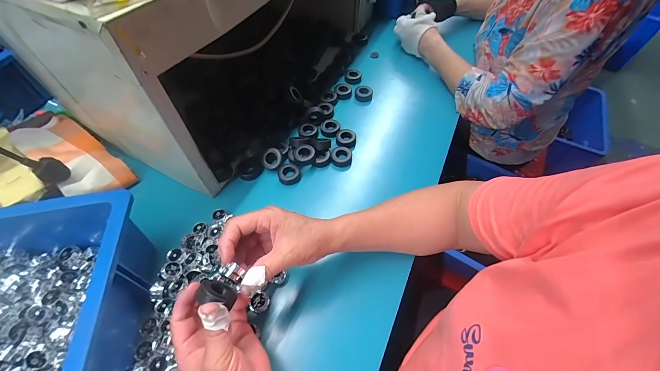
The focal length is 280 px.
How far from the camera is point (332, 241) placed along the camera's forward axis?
322 mm

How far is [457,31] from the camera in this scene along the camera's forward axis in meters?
0.84

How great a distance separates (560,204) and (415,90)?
1.549ft

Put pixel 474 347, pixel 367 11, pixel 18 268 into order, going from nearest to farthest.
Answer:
pixel 474 347, pixel 18 268, pixel 367 11

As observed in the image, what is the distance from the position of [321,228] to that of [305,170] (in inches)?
7.98

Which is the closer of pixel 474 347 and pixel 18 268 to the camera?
pixel 474 347

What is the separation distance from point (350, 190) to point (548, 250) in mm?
284

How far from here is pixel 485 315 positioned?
0.26m

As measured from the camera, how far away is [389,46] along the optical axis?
742 millimetres

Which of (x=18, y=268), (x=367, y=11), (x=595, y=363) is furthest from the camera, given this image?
(x=367, y=11)

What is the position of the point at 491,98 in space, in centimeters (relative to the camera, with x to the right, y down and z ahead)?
(30.3, -16.4, 53.5)

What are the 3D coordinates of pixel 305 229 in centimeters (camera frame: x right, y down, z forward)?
(-2.6, 4.8, 31.1)

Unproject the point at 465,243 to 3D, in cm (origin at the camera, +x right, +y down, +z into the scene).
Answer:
(18.7, 8.0, 39.2)

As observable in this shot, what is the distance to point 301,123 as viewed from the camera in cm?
55.6

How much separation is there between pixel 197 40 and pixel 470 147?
28.16 inches

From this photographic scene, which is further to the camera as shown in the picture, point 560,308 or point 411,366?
point 411,366

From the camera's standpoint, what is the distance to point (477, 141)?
0.77m

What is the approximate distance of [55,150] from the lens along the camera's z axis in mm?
462

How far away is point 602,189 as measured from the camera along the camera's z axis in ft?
0.72

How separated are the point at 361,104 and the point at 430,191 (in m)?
0.30

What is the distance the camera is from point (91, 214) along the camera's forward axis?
0.39 meters

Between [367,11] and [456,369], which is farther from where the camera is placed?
[367,11]

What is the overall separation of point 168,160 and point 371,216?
36.7cm
